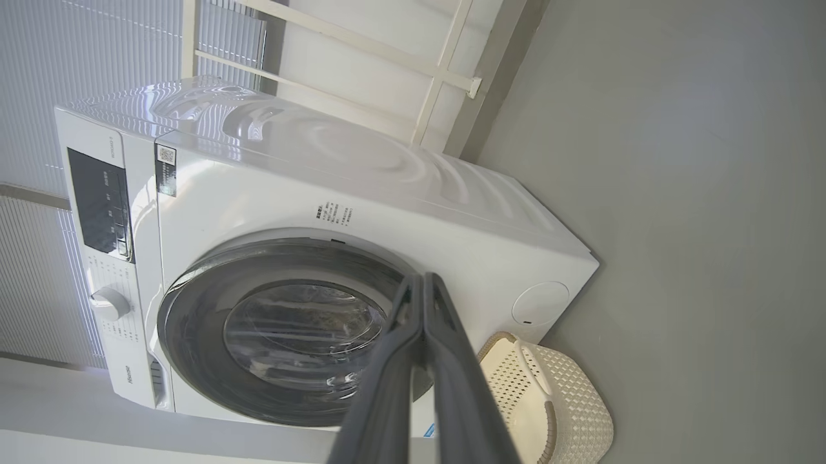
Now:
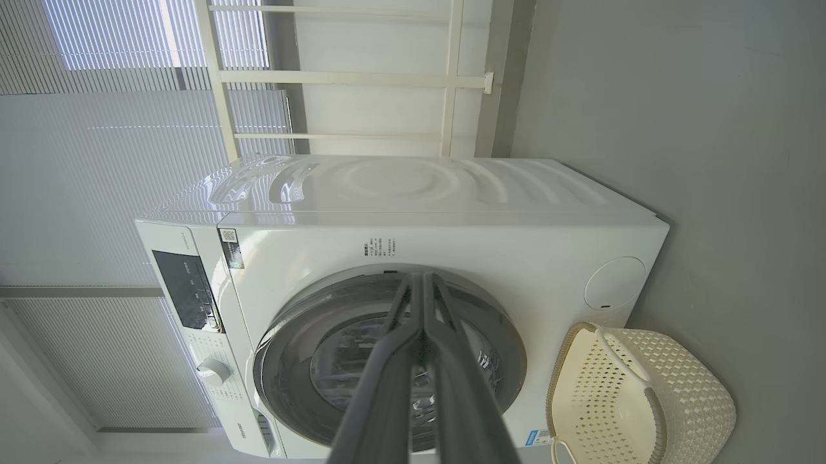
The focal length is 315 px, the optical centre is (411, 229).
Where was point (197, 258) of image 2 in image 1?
[122, 170]
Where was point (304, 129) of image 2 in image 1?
[276, 70]
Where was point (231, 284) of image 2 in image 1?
[156, 211]
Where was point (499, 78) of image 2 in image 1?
[486, 86]
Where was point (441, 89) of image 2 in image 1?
[428, 78]
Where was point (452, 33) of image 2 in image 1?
[454, 25]
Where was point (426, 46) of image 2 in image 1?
[426, 29]
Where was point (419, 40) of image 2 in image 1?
[421, 21]
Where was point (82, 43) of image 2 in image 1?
out of view
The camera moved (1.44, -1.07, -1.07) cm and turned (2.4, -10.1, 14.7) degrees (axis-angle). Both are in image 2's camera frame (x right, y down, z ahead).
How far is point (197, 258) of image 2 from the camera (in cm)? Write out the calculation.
In image 1: (122, 170)
Lens distortion: too large to triangulate
Estimated depth ≈ 39.9 cm
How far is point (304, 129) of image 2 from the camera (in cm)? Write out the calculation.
In image 1: (276, 70)
Lens distortion: small
Corrected for the turn = (276, 70) rotated by (-2.4, 10.1, -14.7) degrees = (308, 125)
Parallax in x = 308 − 304 = 4 px, too small to triangulate
Estimated depth ≈ 114.3 cm
